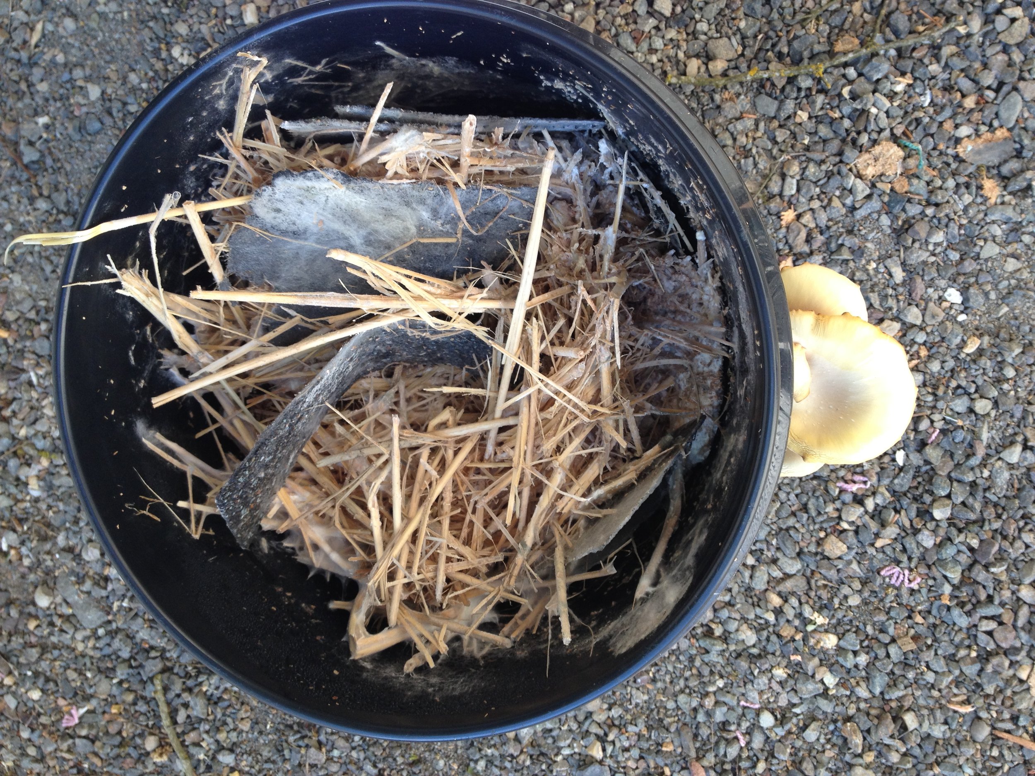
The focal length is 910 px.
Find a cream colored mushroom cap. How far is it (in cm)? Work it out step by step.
Position in the image: (849, 390)
Edges: (845, 315), (854, 462)
Span in pixels = √((854 - 845)² + (462 - 315)²) = 147 px
Physical span ≈ 5.9 cm
Distance = focal length × physical span / span in pixels = 910 × 5.9 / 147 = 36.5 cm
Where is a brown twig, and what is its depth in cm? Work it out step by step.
Position in the image: (812, 66)
Edges: (669, 83), (959, 21)
Span in pixels = √((959 - 669)² + (83 - 21)²) = 297 px
Physical span ≈ 13.9 cm
Distance = focal length × physical span / span in pixels = 910 × 13.9 / 297 = 42.6 cm
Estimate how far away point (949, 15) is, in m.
0.42
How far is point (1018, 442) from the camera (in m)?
0.43
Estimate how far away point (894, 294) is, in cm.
43.4
